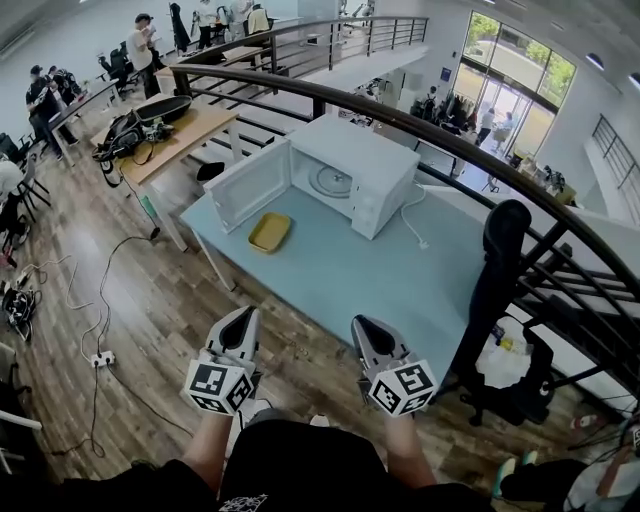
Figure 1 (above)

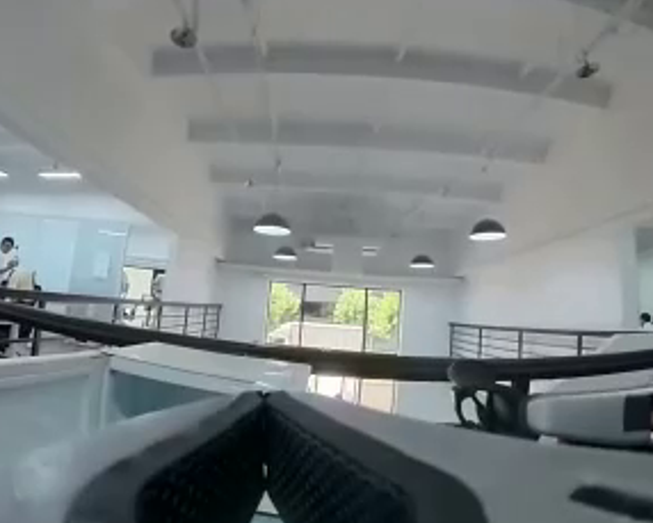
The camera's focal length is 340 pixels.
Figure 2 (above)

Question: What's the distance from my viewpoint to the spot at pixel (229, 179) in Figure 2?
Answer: 5.58 metres.

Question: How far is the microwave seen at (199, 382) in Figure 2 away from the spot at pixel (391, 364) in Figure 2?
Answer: 0.65 metres.

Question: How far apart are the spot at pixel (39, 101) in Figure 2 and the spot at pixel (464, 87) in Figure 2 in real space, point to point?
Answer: 4.27 metres.

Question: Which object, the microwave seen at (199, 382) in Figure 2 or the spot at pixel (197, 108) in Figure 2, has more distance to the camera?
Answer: The spot at pixel (197, 108) in Figure 2.

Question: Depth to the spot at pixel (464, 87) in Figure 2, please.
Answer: 3.71 metres.

